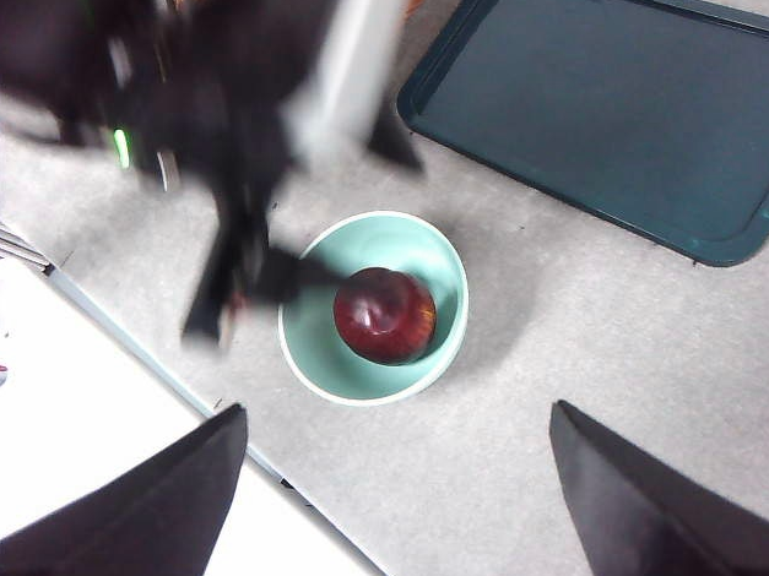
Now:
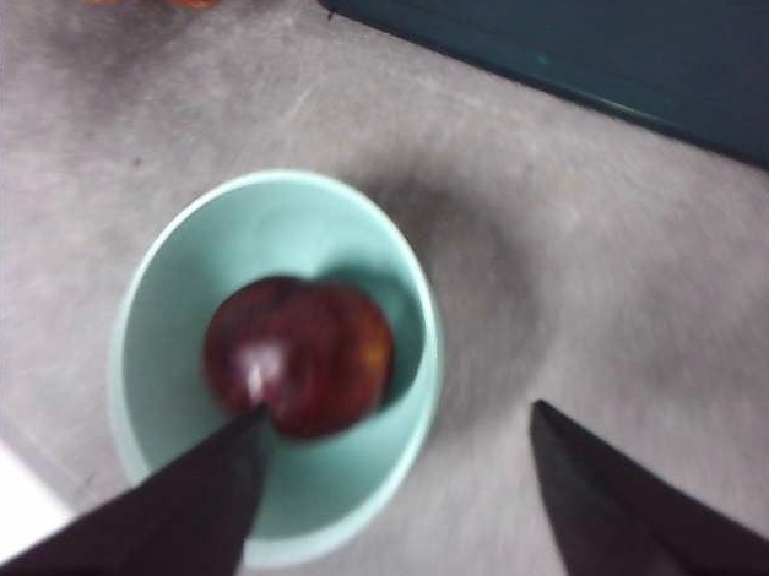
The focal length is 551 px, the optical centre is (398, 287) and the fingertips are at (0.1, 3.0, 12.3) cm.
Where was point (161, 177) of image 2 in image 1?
[292, 215]
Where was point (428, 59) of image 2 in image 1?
[469, 163]
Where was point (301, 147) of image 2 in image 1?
[385, 205]
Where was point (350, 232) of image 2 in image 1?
[418, 250]
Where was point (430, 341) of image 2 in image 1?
[459, 313]
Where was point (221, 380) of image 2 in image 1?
[345, 318]
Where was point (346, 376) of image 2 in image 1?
[415, 320]
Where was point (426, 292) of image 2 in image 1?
[463, 284]
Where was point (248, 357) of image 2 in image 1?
[362, 303]
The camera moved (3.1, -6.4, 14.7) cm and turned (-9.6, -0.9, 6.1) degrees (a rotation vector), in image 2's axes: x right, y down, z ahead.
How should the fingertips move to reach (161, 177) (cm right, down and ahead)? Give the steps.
In image 1: (292, 215)
Lens distortion: small
Corrected for the turn = (292, 215) rotated by (9.6, 0.9, -6.1) degrees = (285, 130)
Parallax in x = 285 - 161 = 124 px
Pixels from centre = 285 - 398 = -113 px
Depth = (focal length · move right - pixels from centre · move ahead) / parallax = (551 · 3.1 - (-113) · 14.7) / 124 = (1708.1 - (-1661.1)) / 124 = 3369.2 / 124 = 27.2 cm
Right of the camera = (x - centre x) · depth / focal length = (161 - 398) · 27.2 / 551 = -11.7 cm
Down from the camera = (y - centre y) · depth / focal length = (177 - 287) · 27.2 / 551 = -5.4 cm
From the fingertips = (right, down, depth) - fingertips = (-11.7, -5.4, 27.2) - (0.1, 3.0, 12.3) = (-11.8, -8.4, 14.9) cm
Is that point where the fingertips would close? no
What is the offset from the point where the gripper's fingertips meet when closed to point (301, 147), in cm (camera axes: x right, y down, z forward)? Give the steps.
In image 1: (385, 205)
Lens distortion: small
Corrected for the turn = (385, 205) rotated by (9.6, 0.9, -6.1) degrees = (379, 109)
Parallax in x = 379 - 301 = 78 px
Pixels from centre = 379 - 398 = -19 px
Depth = (focal length · move right - pixels from centre · move ahead) / parallax = (551 · 3.1 - (-19) · 14.7) / 78 = (1708.1 - (-279.3)) / 78 = 1987.4 / 78 = 25.5 cm
Right of the camera = (x - centre x) · depth / focal length = (301 - 398) · 25.5 / 551 = -4.5 cm
Down from the camera = (y - centre y) · depth / focal length = (147 - 287) · 25.5 / 551 = -6.5 cm
From the fingertips = (right, down, depth) - fingertips = (-4.5, -6.5, 25.5) - (0.1, 3.0, 12.3) = (-4.6, -9.5, 13.2) cm
Is that point where the fingertips would close? no
